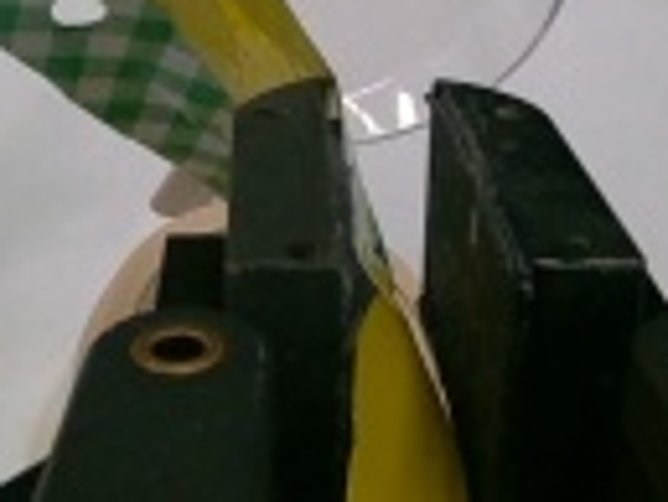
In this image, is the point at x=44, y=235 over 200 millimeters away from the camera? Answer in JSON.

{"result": true}

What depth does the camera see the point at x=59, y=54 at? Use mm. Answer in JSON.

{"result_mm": 163}

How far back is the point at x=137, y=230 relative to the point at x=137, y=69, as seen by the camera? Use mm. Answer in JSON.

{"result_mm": 171}

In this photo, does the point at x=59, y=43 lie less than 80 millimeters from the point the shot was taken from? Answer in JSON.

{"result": false}

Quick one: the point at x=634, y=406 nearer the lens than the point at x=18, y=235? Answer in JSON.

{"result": true}

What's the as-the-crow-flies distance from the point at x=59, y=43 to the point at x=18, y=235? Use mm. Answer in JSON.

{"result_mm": 163}

